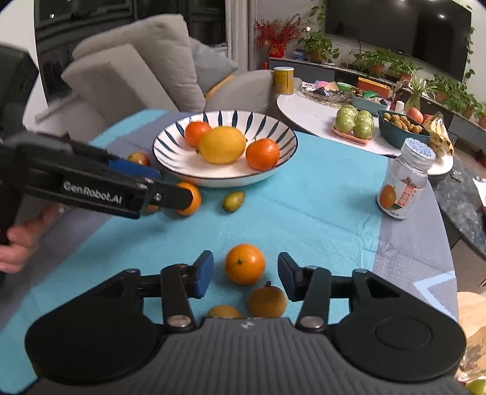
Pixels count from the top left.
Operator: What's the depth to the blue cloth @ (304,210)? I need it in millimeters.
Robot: 233 mm
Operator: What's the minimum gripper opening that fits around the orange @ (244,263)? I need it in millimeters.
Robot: 26 mm
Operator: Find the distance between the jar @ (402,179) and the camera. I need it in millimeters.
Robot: 195 mm
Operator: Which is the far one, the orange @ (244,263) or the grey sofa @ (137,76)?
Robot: the grey sofa
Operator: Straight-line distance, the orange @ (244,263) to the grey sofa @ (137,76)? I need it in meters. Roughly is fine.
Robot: 0.56 m
